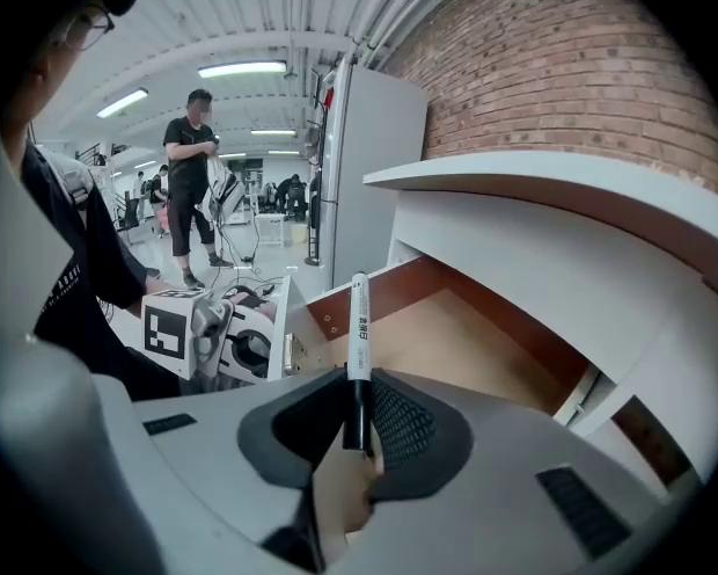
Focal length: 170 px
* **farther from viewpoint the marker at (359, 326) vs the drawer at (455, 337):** drawer
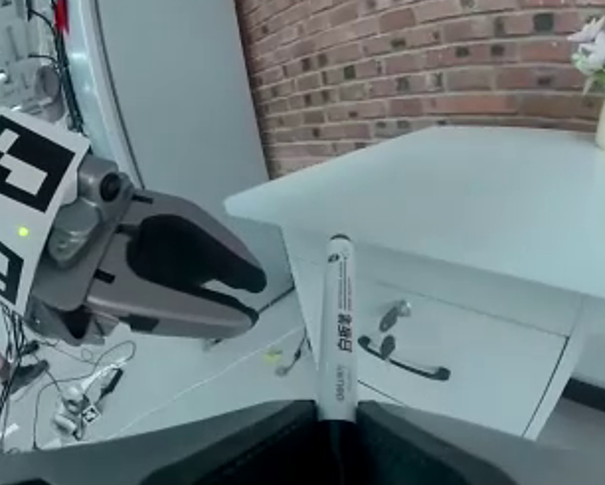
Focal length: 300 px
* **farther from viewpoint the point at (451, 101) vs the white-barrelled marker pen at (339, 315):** point at (451, 101)
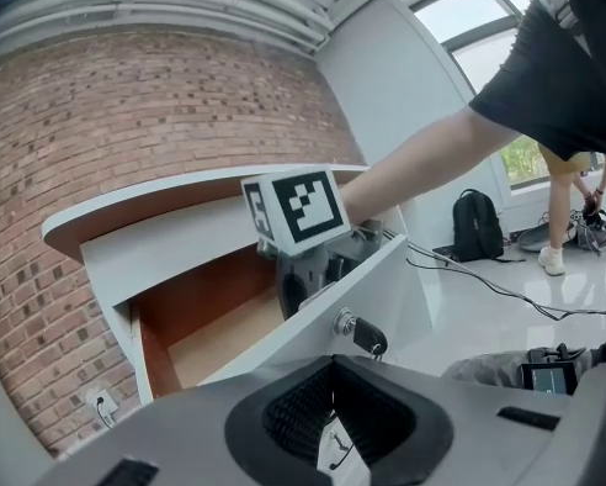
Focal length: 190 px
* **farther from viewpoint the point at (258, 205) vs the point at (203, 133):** point at (203, 133)
